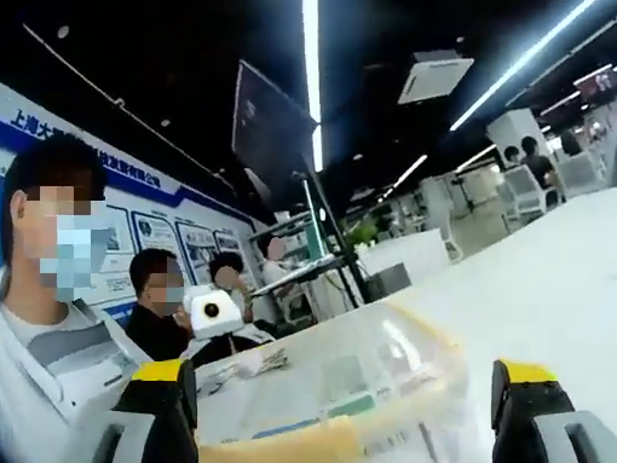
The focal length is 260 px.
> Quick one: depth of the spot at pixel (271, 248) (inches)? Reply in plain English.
The spot at pixel (271, 248) sits 102.4 inches from the camera.
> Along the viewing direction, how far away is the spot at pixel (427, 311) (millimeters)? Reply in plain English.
The spot at pixel (427, 311) lies at roughly 378 millimeters from the camera.
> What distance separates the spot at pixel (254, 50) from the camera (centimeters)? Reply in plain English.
From the viewpoint of this photo, the spot at pixel (254, 50) is 190.7 centimeters away.
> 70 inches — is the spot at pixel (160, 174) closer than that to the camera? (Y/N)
N.
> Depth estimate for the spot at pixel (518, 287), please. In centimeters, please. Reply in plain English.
The range from the camera to the spot at pixel (518, 287) is 27.3 centimeters.
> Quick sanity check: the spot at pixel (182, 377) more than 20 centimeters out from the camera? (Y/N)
N.
